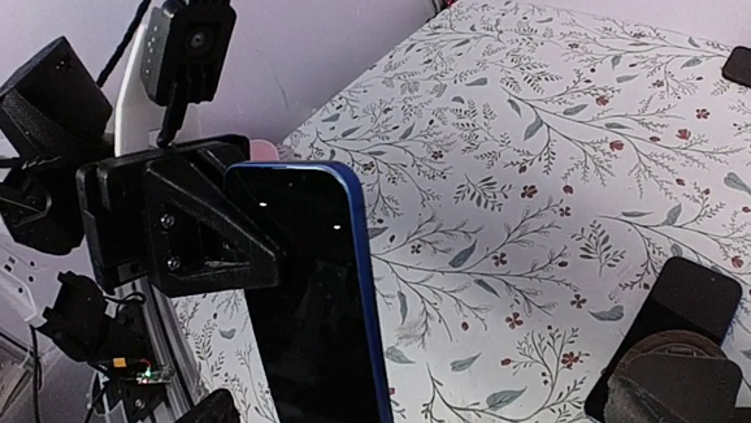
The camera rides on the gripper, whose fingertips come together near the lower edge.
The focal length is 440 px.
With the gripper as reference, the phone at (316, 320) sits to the left.
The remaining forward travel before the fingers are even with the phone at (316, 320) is 6.3cm.
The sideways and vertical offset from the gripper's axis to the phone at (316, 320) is 4.0cm to the left and 2.8cm down.
